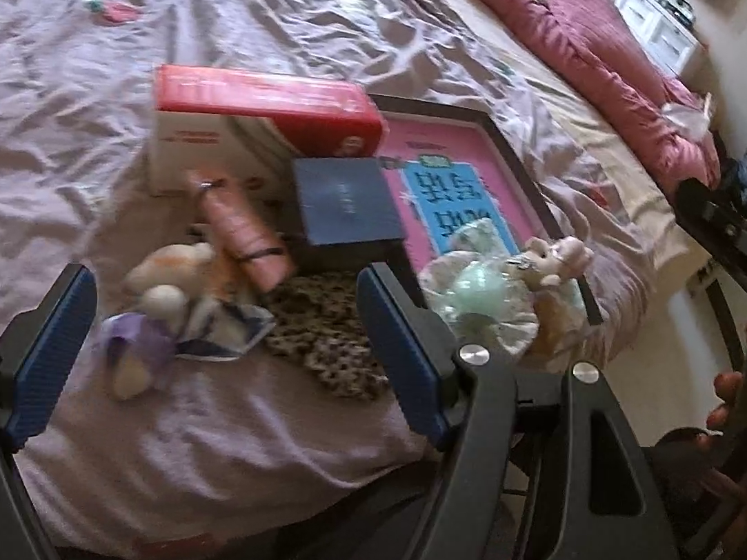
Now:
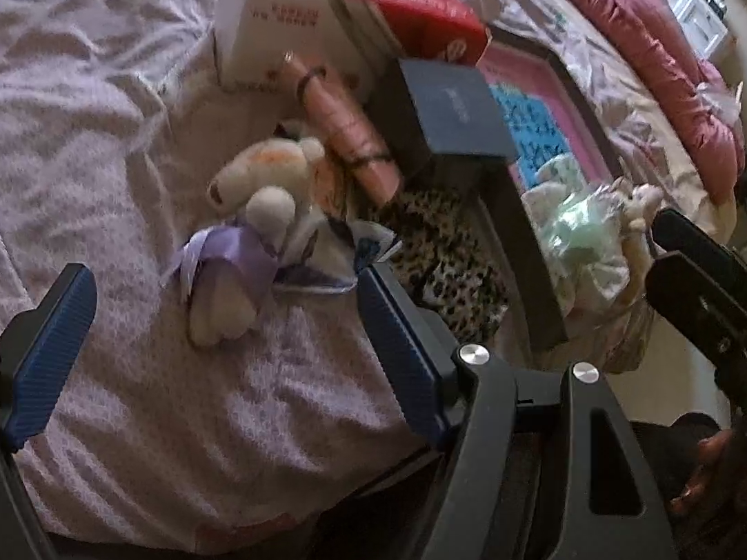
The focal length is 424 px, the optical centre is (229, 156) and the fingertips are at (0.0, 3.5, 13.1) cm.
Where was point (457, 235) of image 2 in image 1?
[346, 310]
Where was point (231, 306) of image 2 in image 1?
[133, 373]
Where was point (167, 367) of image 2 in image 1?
[96, 414]
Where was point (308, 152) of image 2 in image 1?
[198, 255]
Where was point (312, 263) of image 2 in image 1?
[211, 337]
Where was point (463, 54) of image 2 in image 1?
[361, 147]
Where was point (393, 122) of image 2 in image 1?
[290, 217]
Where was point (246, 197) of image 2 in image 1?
[144, 292]
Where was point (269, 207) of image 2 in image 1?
[158, 301]
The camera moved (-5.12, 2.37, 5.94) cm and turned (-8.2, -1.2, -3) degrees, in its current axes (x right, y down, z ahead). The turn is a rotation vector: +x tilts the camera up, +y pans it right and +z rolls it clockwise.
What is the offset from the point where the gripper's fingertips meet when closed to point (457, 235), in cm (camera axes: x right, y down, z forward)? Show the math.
Same point in image 1: (346, 310)
Lens distortion: too large to triangulate
Estimated depth ~ 21.9 cm
Right of the camera ~ 13.3 cm
Down from the camera ~ 4.6 cm
Offset = (right, down, depth) - fingertips = (13.3, 4.6, 21.9) - (0.0, 3.5, 13.1) = (13.3, 1.1, 8.8) cm
Would closing now pinch that exact spot? no
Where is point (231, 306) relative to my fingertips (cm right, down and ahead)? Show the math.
Same point in image 1: (133, 373)
Lens distortion: too large to triangulate
Estimated depth ~ 15.3 cm
Right of the camera ~ 0.1 cm
Down from the camera ~ 5.7 cm
Offset = (right, down, depth) - fingertips = (0.1, 5.7, 15.3) - (0.0, 3.5, 13.1) = (0.1, 2.2, 2.2) cm
Would closing now pinch that exact spot? no
